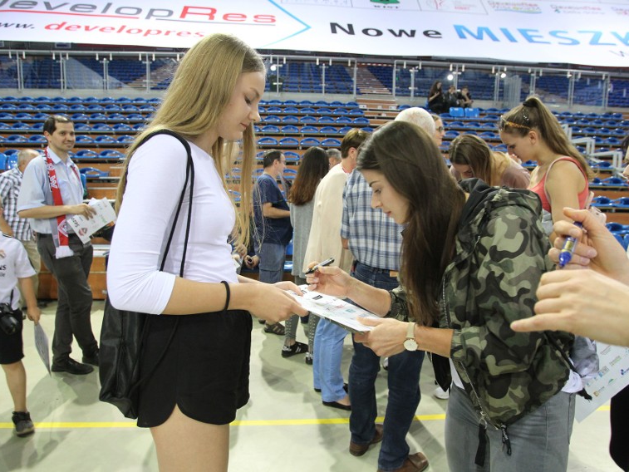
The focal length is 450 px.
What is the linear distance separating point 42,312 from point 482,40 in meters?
10.2

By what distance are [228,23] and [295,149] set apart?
314cm

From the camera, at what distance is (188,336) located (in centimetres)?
108

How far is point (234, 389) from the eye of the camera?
1166mm

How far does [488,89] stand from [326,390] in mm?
14577

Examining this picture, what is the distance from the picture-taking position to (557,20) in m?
10.6

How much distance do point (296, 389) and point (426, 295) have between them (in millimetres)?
2349

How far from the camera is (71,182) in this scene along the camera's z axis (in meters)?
3.39

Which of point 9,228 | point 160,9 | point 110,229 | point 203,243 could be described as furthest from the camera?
point 160,9

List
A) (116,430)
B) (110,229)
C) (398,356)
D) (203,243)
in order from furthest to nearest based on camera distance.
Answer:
1. (110,229)
2. (116,430)
3. (398,356)
4. (203,243)

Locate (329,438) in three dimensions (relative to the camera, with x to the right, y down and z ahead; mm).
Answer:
(92, 1232, 2760)

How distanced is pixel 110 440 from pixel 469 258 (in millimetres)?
2550

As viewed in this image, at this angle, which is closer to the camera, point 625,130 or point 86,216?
point 86,216

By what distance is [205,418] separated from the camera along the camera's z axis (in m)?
1.10

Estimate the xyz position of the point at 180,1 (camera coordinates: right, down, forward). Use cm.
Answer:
(-308, -541, 1052)

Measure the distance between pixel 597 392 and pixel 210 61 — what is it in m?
1.55

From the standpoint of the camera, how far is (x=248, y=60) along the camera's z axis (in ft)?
3.75

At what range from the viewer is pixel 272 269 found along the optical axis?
13.6 feet

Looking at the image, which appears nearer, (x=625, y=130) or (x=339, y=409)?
(x=339, y=409)

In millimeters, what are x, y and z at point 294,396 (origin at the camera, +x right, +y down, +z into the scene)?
(-141, 1151, 3250)

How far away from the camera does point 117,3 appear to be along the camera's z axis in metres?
10.3

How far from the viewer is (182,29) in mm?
9905

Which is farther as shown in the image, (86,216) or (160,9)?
(160,9)
